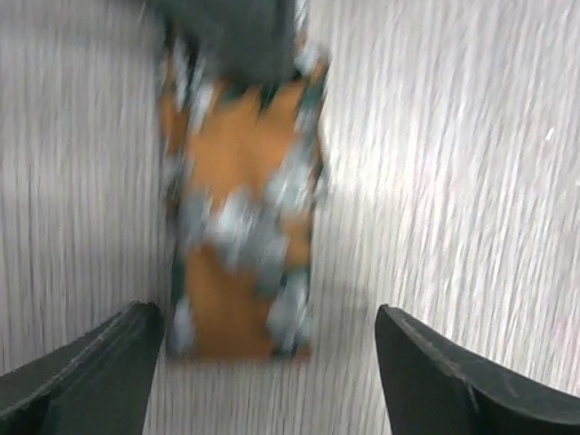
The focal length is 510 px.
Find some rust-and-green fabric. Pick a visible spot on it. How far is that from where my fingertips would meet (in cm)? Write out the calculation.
Where the fingertips would meet: at (266, 318), depth ≈ 14.9 cm
Rust-and-green fabric: at (243, 168), depth ≈ 12.1 cm
Forward = object depth − fingertip depth = 12.1 − 14.9 = -2.8 cm
Right of the fingertips ≈ -0.5 cm
Down from the fingertips ≈ -3.9 cm
Distance = √(forward² + right² + down²) = √((-2.8)² + (-0.5)² + (-3.9)²) = 4.8 cm
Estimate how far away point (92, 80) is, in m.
0.138
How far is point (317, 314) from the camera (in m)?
0.159
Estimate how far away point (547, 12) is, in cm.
14.9
